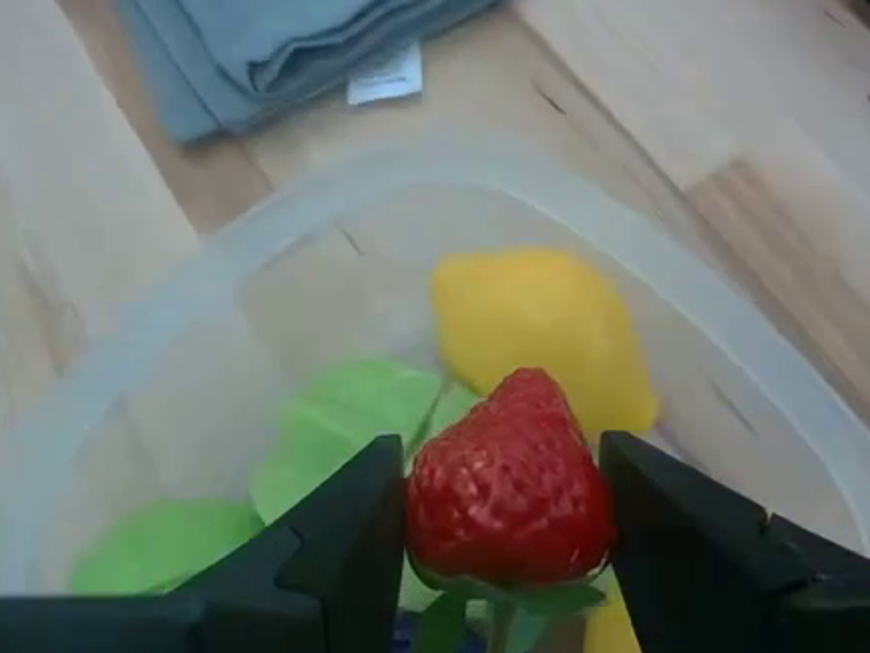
- Suppose a robot must pull the grey-blue cloth at (248, 43), not push it, so it lines up with the image centre. Which side of the grey-blue cloth at (248, 43) should the gripper hold, right or left?
= right
- Which of the image's two halves, left or right, should you print if you want the part of the grey-blue cloth at (248, 43) in the print?
= left
